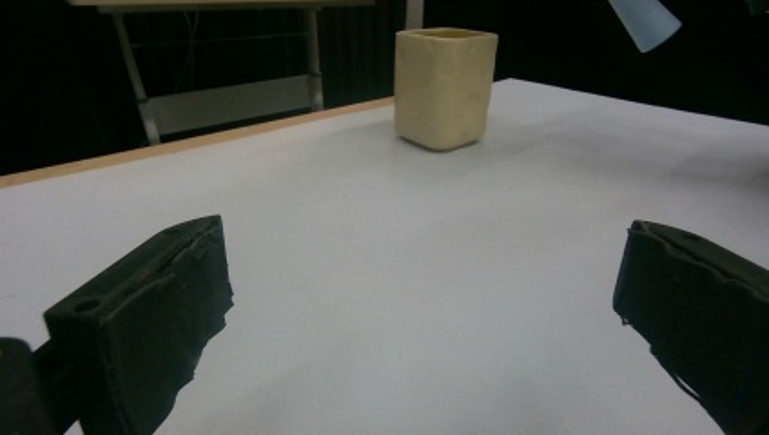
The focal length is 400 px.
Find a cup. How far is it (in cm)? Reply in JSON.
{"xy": [445, 57], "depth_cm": 36.5}
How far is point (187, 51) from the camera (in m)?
1.672
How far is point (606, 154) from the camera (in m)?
0.413
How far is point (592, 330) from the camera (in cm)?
20.3
